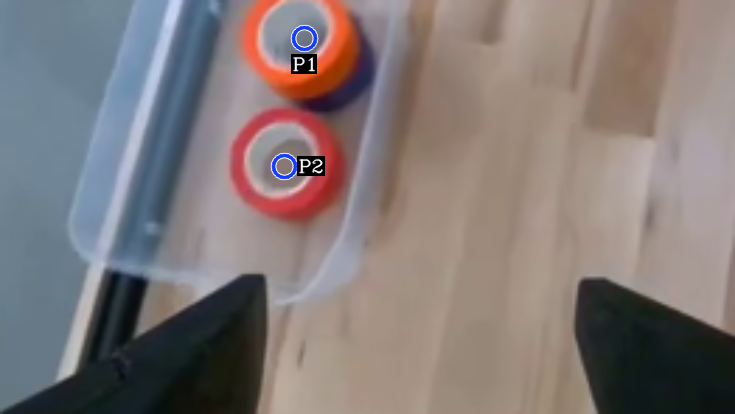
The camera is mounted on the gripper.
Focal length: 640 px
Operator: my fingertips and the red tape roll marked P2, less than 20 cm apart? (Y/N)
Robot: N
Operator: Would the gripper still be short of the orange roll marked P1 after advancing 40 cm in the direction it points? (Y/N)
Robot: N
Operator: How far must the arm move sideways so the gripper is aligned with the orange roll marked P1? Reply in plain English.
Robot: The left-right offset of the orange roll marked P1 with respect to the end effector is 4.9 cm left.
